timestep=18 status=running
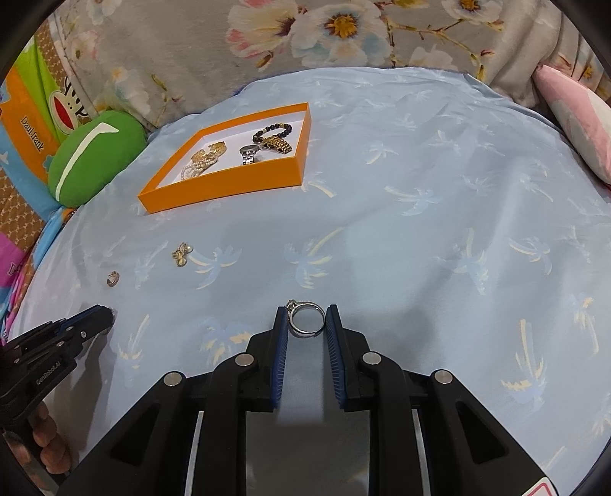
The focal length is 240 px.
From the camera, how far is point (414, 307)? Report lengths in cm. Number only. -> 12.2
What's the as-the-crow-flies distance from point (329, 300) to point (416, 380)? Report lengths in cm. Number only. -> 7.4
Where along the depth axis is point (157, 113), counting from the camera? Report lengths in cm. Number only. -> 49.3
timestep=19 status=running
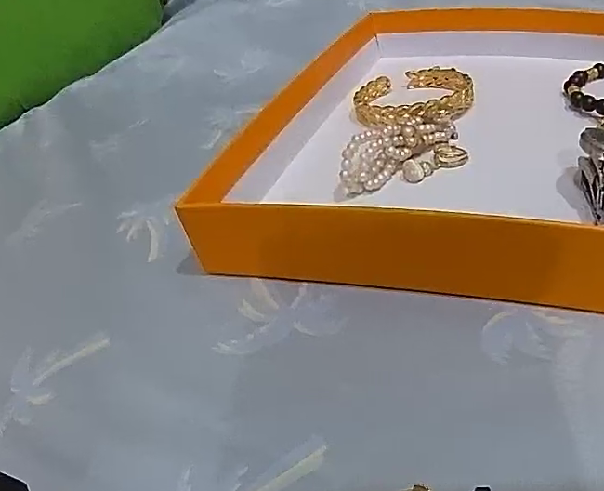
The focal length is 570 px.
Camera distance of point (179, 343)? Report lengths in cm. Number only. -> 19.0
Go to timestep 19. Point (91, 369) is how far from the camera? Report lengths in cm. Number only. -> 19.2
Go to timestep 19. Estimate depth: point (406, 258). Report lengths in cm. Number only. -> 17.0
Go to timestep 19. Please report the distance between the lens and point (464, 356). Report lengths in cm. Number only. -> 15.3
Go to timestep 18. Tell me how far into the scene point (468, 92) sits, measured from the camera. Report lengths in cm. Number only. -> 33.8
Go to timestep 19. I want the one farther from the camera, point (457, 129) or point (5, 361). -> point (457, 129)
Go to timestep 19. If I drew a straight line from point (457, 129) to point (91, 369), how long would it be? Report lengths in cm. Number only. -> 18.4
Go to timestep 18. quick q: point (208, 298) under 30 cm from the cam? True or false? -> true
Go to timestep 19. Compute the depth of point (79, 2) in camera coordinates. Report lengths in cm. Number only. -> 52.6
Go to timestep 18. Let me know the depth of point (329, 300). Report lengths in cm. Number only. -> 13.8
